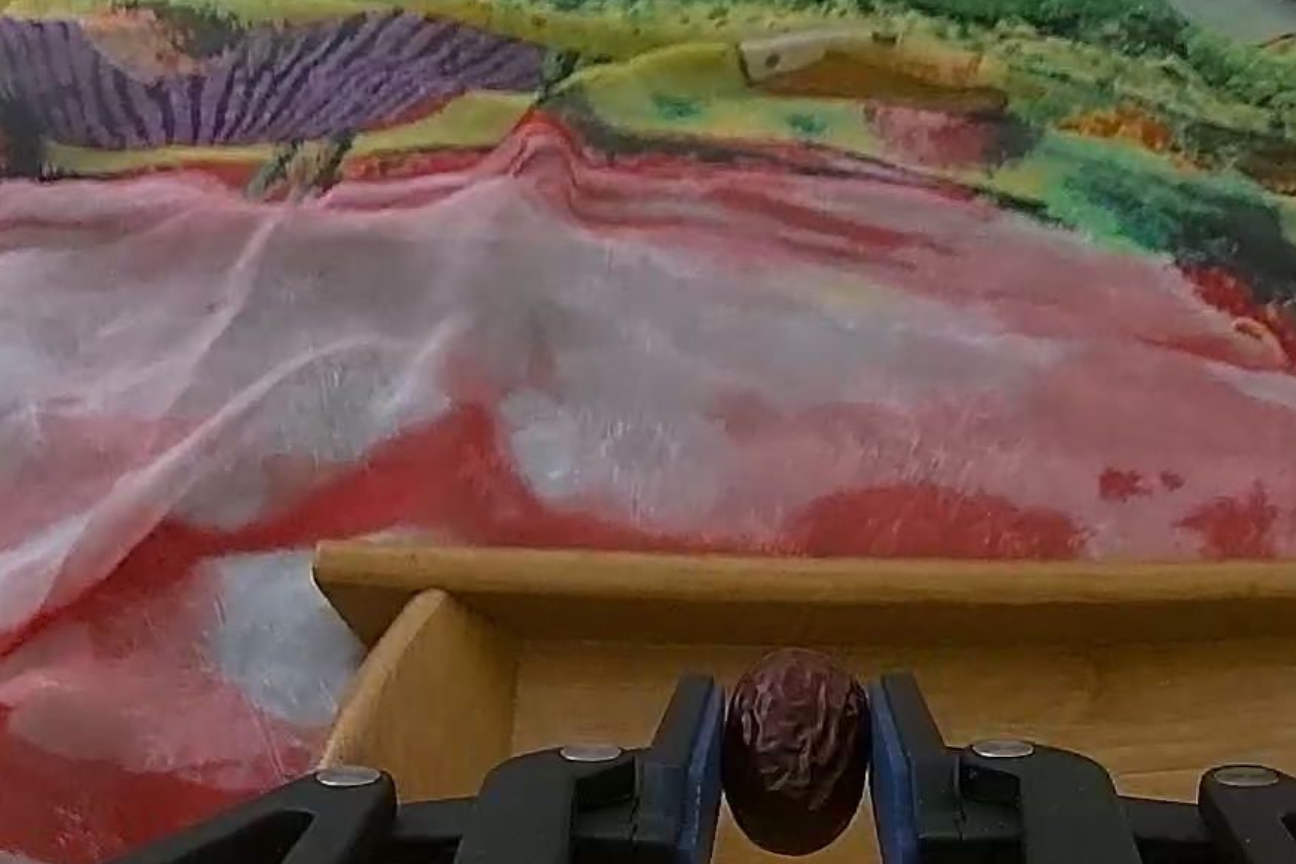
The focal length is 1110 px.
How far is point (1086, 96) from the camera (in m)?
0.455
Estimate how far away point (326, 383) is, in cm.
27.2
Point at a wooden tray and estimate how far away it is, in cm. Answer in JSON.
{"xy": [957, 590], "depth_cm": 23.2}
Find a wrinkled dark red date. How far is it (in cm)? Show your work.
Position in the image: (794, 747)
Endpoints: (795, 650), (795, 855)
Size in pixels = 855 - 650 = 205 px
Physical size ~ 2.6 cm
Distance from the camera = focal length * physical size / size in pixels = 1110 * 2.6 / 205 = 14.1 cm
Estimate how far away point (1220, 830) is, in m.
0.088
